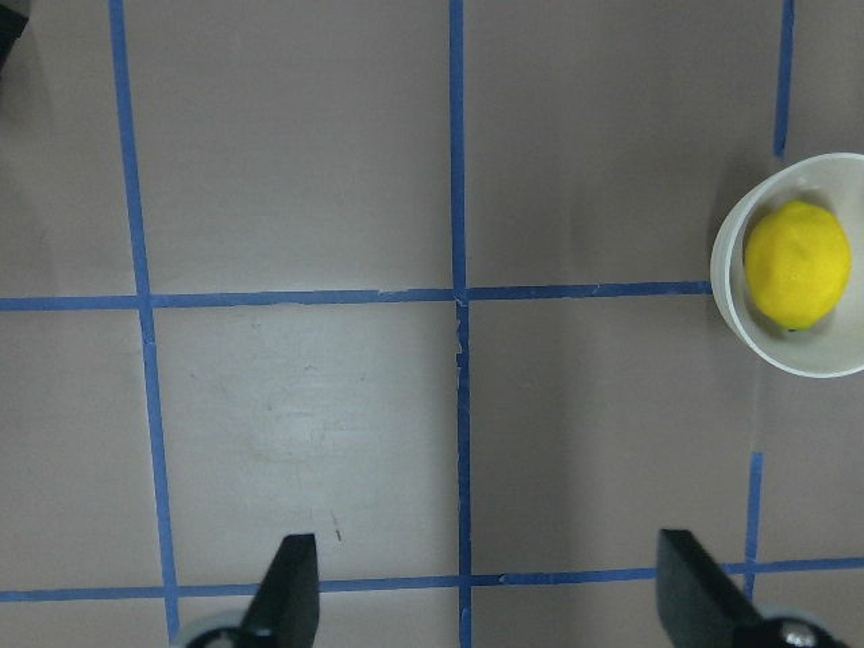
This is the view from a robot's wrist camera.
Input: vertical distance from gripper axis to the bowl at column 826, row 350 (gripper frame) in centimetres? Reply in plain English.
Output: I'd say 0.5 cm up.
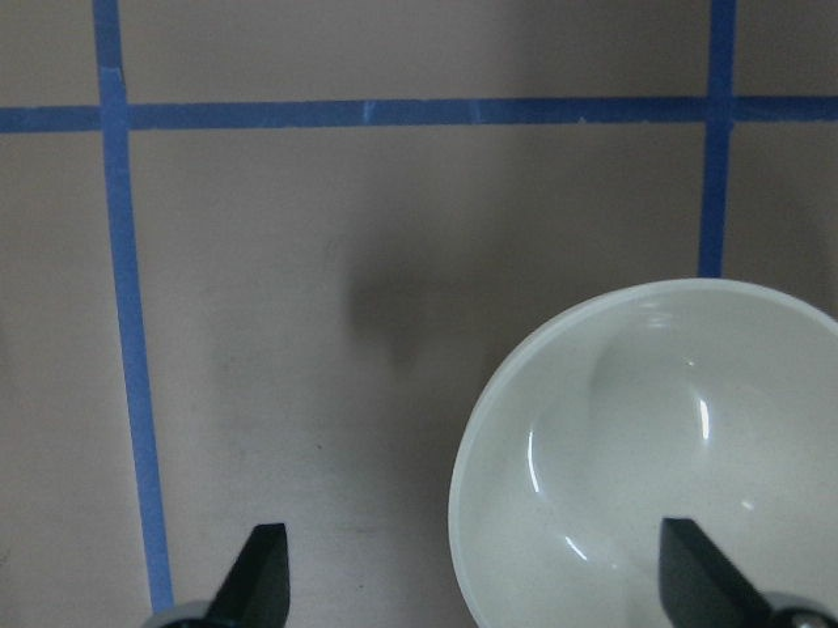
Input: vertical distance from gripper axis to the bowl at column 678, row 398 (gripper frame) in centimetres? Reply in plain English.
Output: I'd say 1.4 cm up.
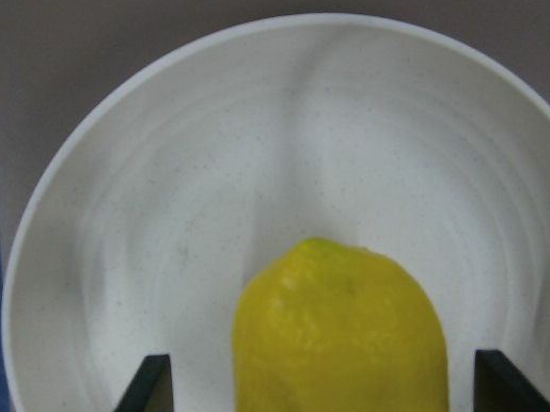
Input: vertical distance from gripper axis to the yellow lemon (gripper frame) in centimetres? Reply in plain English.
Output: I'd say 2.1 cm up.
